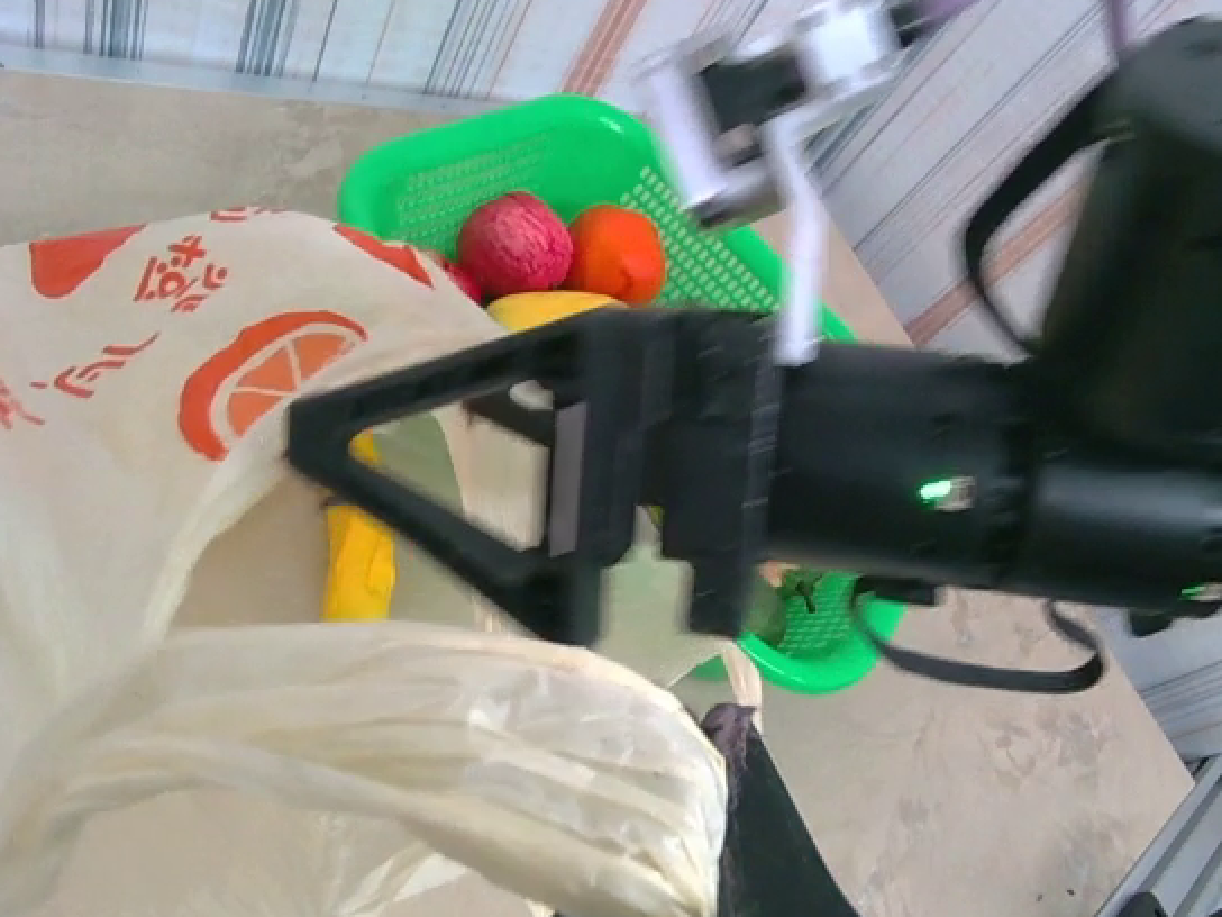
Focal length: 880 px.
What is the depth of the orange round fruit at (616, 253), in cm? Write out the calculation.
Actual size ≈ 5.8 cm
Opposite edges: (575, 249), (662, 259)
Size in pixels = √((662 − 575)² + (259 − 249)²) = 88 px
Depth = focal length × actual size ÷ size in pixels = 880 × 5.8 ÷ 88 = 58.0 cm
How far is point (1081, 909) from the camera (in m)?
0.576
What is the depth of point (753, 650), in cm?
41.2
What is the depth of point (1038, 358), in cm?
18.8
